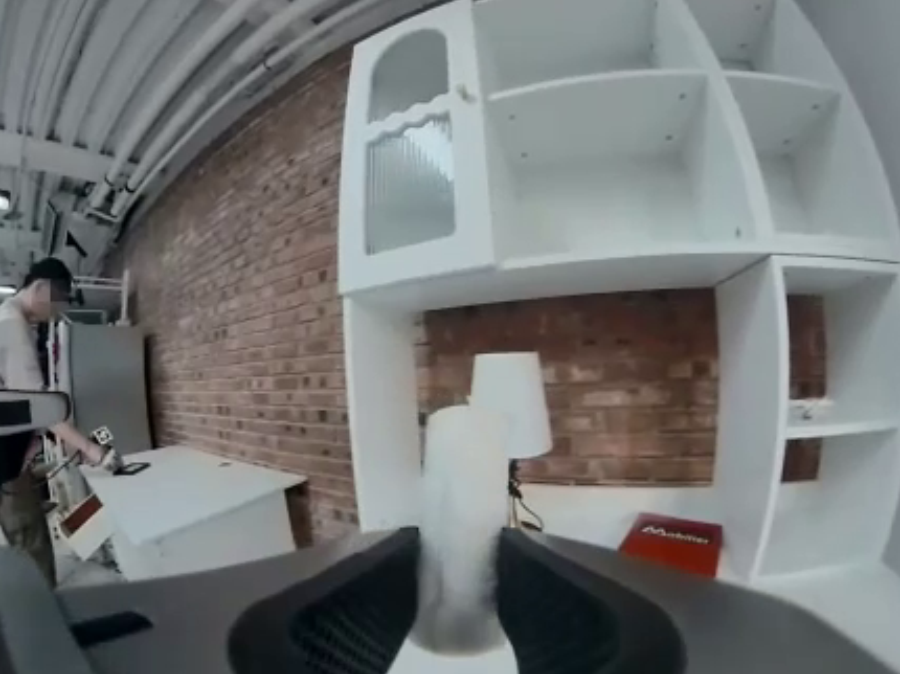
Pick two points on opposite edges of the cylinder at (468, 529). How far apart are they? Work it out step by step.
True span ≈ 2.8 cm
Edge pixels: (418, 528), (500, 530)
Apparent span = √((500 − 418)² + (530 − 528)²) = 82 px
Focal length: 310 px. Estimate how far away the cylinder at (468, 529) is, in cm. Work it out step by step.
Distance from the camera = focal length × true span / apparent span = 310 × 2.8 / 82 = 10.6 cm
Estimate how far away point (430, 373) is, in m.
0.87
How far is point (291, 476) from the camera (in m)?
1.09
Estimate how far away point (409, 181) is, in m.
0.50
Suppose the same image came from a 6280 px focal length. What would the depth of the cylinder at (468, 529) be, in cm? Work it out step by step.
Distance from the camera = focal length × true span / apparent span = 6280 × 2.8 / 82 = 214.4 cm
